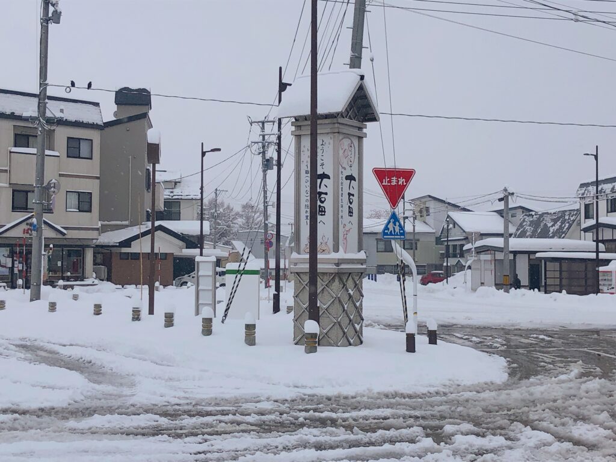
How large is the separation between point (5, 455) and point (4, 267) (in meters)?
30.8

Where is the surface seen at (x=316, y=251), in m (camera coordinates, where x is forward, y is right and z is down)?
(10.88, 0.15, 0.39)

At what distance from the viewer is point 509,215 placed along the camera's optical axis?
63188 millimetres

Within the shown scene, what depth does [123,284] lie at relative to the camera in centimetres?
3881

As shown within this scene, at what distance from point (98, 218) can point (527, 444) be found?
122 ft

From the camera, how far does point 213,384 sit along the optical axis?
365 inches

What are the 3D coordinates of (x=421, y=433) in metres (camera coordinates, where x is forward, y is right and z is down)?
(6.80, 1.33, 2.36)

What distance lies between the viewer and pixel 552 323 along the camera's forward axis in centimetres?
1978

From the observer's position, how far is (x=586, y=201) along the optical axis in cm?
4406

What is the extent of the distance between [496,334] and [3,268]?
2802 centimetres

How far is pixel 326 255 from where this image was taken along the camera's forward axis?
451 inches

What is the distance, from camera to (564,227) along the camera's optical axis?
154ft

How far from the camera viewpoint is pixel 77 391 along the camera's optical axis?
28.5 feet

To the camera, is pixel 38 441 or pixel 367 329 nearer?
pixel 38 441

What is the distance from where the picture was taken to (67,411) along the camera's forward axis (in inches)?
305

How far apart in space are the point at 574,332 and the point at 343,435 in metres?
12.8

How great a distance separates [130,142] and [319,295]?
34.2 metres

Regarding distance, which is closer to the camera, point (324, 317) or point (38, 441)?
point (38, 441)

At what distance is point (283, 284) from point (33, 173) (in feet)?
53.6

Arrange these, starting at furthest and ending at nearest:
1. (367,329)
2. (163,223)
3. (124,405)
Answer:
(163,223), (367,329), (124,405)

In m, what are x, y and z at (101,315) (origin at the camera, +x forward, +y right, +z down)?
(17.34, -6.13, 2.51)

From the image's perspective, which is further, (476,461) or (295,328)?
(295,328)

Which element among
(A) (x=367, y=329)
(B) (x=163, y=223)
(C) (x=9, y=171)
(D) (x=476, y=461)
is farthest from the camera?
(B) (x=163, y=223)
